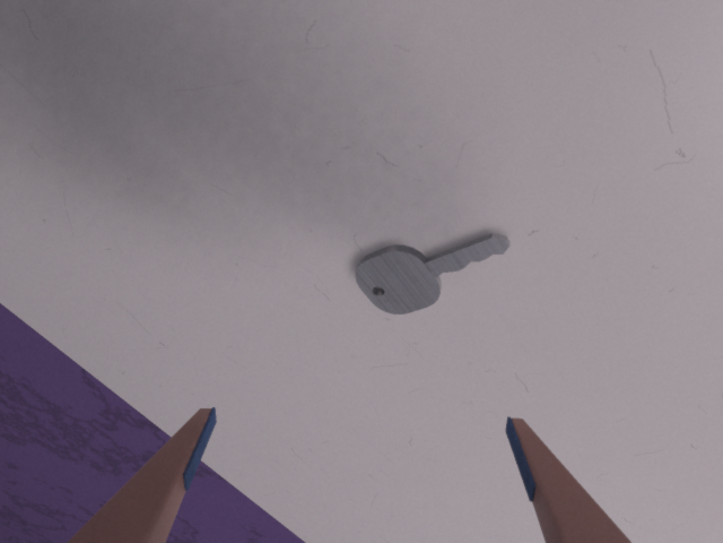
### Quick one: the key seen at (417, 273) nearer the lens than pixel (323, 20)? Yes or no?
No

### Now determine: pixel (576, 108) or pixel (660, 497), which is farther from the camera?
Pixel (660, 497)

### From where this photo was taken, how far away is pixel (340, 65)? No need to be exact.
0.13 metres

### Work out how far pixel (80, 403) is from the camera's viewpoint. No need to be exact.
0.28 metres

